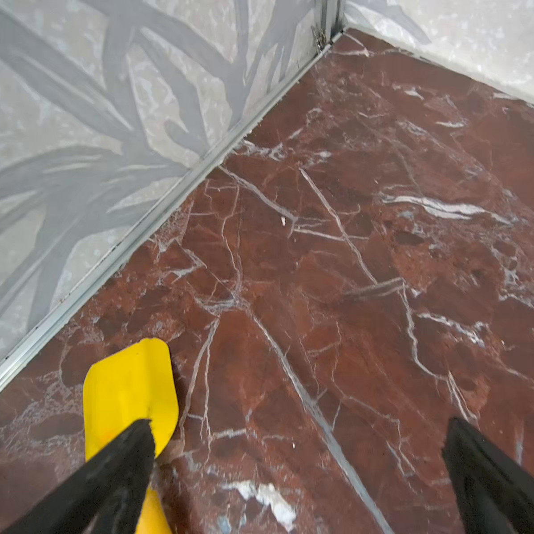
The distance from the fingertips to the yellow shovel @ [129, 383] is 18.5 cm.
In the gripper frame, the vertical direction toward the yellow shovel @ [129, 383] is down.
